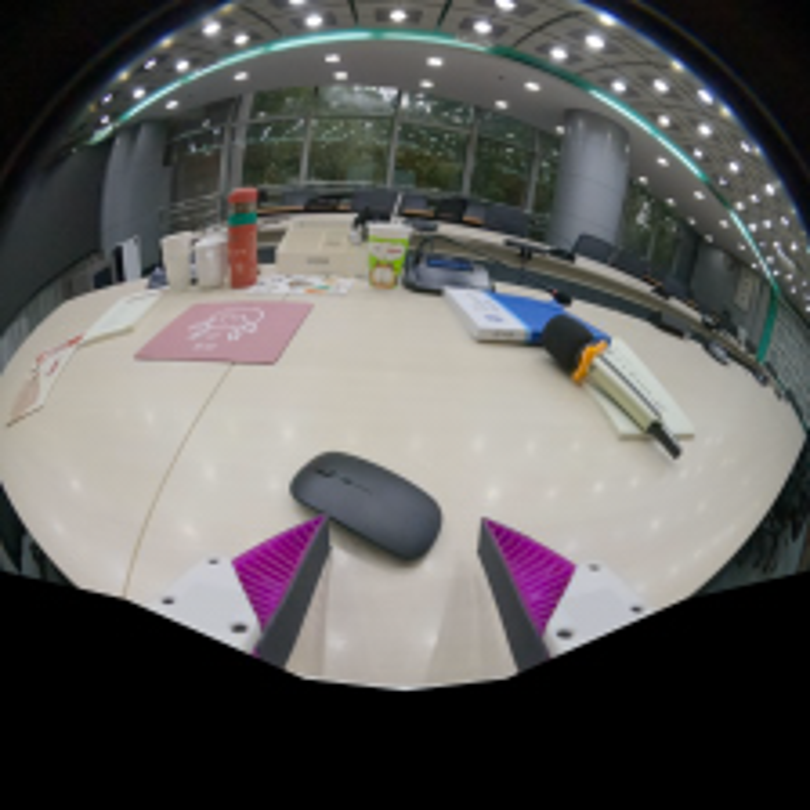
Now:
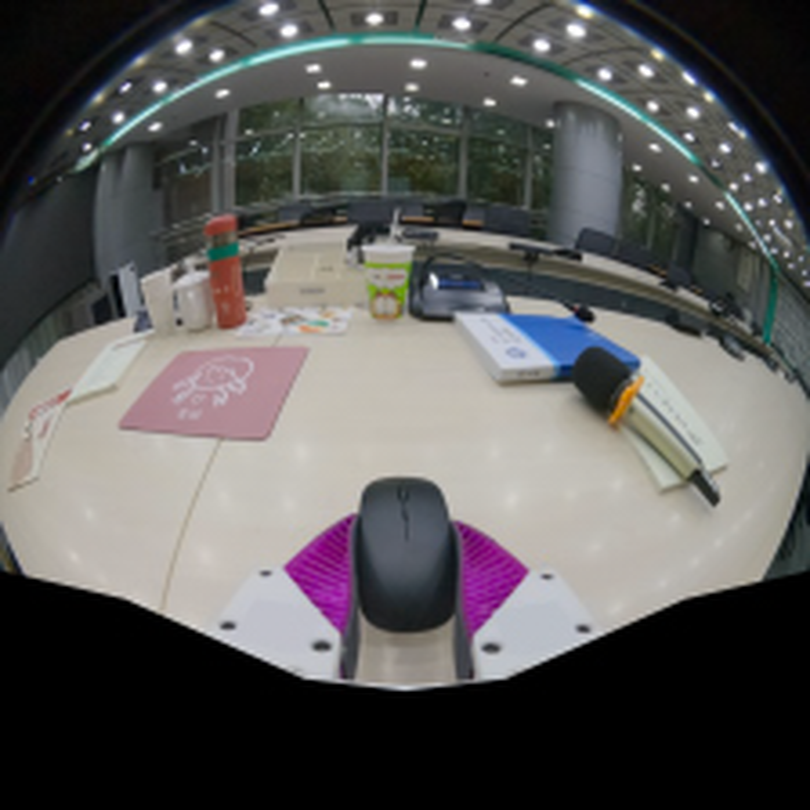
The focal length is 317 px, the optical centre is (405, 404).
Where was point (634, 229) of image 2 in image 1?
[636, 241]
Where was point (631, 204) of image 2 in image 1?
[635, 216]
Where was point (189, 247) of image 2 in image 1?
[192, 225]
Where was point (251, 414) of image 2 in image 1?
[261, 346]
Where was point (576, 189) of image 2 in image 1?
[579, 196]
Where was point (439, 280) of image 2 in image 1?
[432, 259]
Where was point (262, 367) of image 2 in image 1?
[271, 315]
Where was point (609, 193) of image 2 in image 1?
[611, 202]
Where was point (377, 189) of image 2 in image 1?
[383, 182]
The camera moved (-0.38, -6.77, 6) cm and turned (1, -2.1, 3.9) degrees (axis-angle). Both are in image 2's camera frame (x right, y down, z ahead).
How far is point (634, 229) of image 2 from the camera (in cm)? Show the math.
Same point in image 1: (636, 241)
Lens distortion: too large to triangulate
Depth ≈ 391.7 cm
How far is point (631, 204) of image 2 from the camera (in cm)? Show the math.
Same point in image 1: (635, 216)
Lens distortion: too large to triangulate
Depth ≈ 361.6 cm
